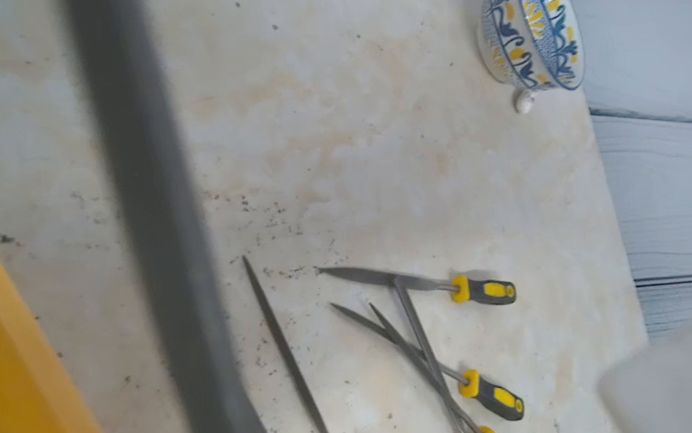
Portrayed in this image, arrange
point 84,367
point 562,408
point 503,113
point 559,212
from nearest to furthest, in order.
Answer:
point 84,367 < point 562,408 < point 503,113 < point 559,212

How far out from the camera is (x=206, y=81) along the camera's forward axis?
24.0 centimetres

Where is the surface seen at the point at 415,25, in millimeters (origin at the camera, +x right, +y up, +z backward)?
(52, 135, -406)

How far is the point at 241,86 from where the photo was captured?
0.837 feet

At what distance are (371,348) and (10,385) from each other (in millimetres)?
190

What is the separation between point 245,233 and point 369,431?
0.384 ft

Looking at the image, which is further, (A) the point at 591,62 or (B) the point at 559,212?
(A) the point at 591,62

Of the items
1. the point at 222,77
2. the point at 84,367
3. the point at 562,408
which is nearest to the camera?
the point at 84,367

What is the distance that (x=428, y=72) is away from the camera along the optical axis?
40.1 cm

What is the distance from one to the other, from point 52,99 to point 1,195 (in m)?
0.04

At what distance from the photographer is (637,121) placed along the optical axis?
0.67 meters

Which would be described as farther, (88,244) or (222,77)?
(222,77)

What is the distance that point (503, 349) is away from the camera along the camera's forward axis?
372mm

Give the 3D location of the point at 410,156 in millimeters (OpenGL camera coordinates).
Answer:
(44, 36, -352)

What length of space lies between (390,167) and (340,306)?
108mm

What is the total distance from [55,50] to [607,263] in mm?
591

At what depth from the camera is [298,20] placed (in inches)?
11.98

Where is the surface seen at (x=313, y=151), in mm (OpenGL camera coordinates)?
(-18, 33, -280)

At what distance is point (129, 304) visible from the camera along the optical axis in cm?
17.7

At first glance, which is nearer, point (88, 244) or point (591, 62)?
point (88, 244)

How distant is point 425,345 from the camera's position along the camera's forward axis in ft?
0.96

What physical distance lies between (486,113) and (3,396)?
42.2 centimetres

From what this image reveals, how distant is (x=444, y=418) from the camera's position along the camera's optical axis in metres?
0.30
